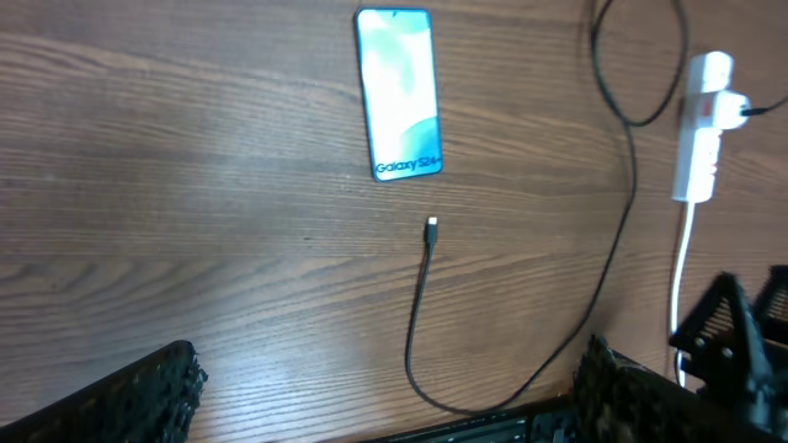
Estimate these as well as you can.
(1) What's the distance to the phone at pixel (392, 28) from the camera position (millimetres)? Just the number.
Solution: 366
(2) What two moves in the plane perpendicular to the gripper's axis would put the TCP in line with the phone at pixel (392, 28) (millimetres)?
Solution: left 3 and up 71
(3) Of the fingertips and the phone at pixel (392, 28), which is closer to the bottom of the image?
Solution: the fingertips
